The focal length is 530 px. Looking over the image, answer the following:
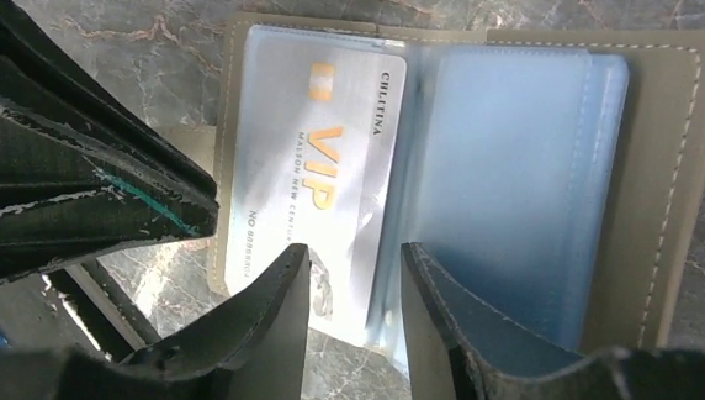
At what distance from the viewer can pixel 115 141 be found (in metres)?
0.143

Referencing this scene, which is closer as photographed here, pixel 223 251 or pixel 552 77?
pixel 552 77

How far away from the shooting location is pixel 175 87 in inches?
8.18

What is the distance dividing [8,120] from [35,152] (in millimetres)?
11

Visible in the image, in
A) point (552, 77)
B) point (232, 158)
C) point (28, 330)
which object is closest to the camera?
point (552, 77)

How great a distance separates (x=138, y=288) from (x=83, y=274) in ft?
0.150

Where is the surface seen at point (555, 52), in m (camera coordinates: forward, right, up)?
(0.120, 0.046, 0.034)

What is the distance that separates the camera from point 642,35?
12.5 centimetres

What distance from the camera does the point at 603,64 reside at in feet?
0.374

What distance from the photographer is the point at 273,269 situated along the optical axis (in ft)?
0.394

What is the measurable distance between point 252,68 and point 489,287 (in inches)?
4.01

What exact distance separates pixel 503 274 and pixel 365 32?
0.279ft

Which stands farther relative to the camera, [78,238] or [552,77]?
[78,238]

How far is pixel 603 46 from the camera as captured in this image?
0.423 ft

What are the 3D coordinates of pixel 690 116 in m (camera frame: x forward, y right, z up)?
(0.121, 0.078, 0.019)

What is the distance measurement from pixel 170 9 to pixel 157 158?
0.256 ft

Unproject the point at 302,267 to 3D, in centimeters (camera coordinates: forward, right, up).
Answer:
(12.3, -1.1, -1.5)

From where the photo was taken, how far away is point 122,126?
0.149 m

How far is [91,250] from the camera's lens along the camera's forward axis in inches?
6.12

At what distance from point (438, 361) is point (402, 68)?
0.091m

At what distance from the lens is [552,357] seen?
0.073m

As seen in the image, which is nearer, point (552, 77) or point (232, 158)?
point (552, 77)

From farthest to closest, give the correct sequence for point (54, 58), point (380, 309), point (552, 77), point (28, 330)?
1. point (28, 330)
2. point (380, 309)
3. point (54, 58)
4. point (552, 77)
